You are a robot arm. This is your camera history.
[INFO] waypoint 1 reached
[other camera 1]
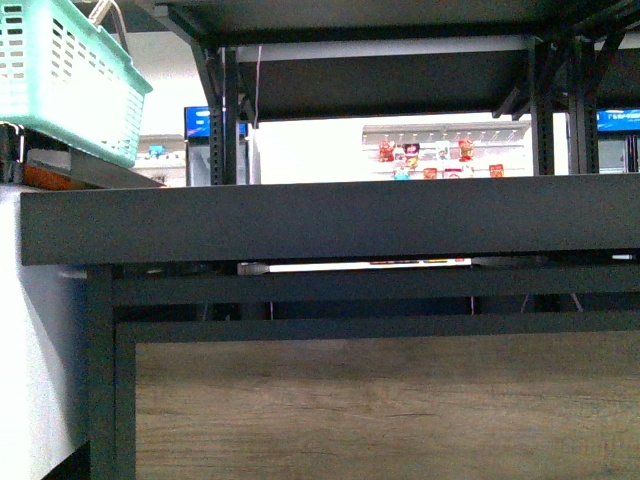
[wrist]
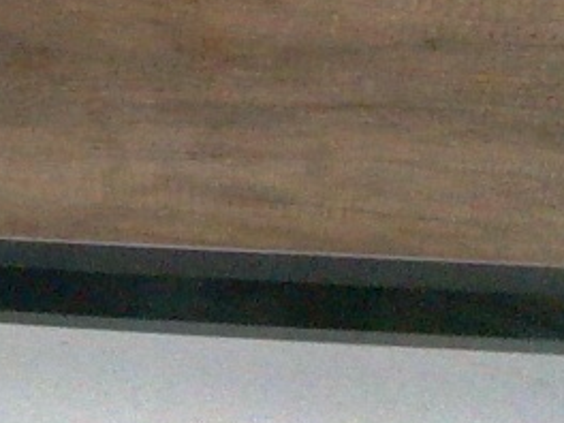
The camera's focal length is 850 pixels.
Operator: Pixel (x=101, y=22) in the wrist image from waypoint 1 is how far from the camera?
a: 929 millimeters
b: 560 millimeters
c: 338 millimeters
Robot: b
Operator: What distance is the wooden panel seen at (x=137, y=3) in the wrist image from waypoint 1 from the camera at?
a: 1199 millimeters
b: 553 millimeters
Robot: b
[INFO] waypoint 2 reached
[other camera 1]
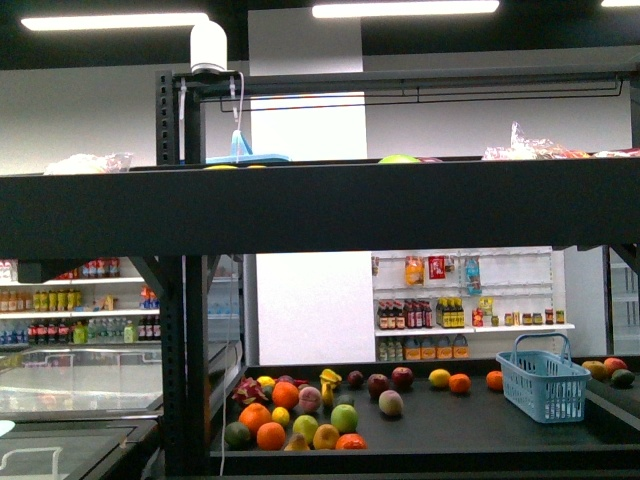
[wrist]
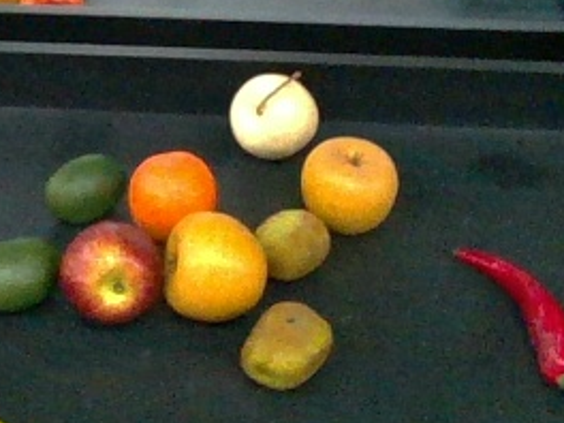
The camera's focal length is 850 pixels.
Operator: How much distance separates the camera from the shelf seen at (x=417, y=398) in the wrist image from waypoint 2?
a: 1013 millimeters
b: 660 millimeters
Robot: b
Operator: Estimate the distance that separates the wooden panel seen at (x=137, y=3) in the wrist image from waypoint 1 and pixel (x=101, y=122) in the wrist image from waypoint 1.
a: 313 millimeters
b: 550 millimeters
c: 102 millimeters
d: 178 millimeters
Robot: c
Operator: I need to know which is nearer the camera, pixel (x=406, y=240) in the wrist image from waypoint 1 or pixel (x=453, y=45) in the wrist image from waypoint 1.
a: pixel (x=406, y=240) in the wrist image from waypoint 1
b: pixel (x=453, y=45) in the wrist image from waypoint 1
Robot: b
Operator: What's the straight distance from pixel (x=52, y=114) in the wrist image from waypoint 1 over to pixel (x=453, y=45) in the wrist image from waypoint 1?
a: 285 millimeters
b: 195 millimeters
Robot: a
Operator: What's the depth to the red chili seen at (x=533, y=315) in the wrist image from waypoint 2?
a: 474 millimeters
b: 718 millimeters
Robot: b
